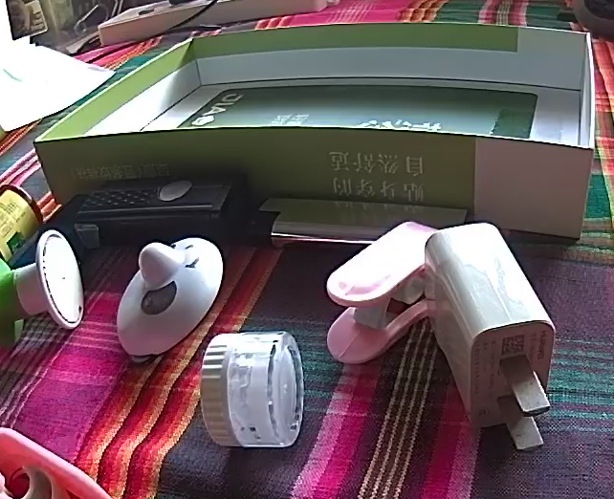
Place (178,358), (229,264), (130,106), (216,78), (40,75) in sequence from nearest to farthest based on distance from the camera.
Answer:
(178,358), (229,264), (130,106), (216,78), (40,75)

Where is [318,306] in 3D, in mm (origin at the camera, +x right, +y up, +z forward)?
(4, -17, 181)

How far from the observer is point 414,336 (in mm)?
162

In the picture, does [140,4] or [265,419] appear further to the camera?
[140,4]

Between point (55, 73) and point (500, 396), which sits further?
point (55, 73)

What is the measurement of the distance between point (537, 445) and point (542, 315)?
32mm

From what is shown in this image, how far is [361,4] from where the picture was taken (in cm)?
54.1

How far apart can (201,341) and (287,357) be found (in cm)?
4.9

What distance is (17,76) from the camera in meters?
0.445

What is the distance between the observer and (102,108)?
0.981 ft

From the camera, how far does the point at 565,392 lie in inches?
5.34

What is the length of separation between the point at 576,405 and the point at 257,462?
81 mm

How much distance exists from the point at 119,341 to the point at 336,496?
0.096 meters

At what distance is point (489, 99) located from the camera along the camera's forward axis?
0.290m

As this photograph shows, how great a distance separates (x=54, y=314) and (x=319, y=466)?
0.340ft

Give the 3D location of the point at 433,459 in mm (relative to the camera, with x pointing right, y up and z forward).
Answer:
(29, -48, 127)

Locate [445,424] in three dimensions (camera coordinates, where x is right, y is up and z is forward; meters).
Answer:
(0.033, -0.042, 0.135)

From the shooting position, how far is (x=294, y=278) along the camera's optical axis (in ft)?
0.636

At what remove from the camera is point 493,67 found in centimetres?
30.6

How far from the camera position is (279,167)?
21.9 centimetres

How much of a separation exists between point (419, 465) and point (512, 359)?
33 millimetres

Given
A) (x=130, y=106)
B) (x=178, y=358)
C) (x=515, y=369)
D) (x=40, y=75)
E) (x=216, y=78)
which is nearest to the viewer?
(x=515, y=369)

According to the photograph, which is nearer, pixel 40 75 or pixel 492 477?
pixel 492 477
